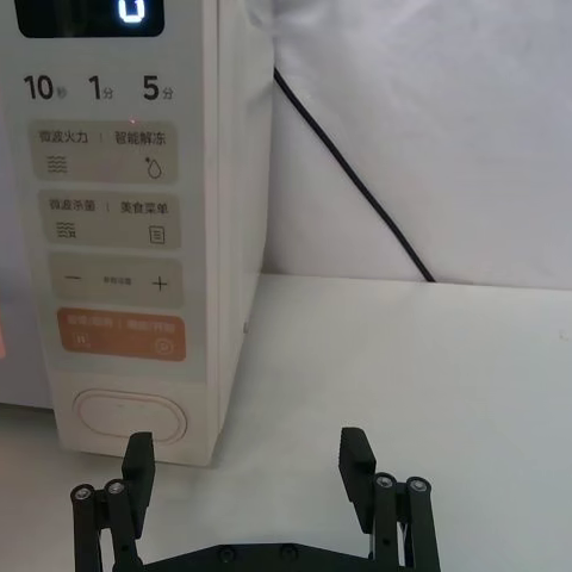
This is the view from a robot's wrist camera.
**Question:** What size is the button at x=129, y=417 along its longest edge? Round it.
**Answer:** About 6 cm

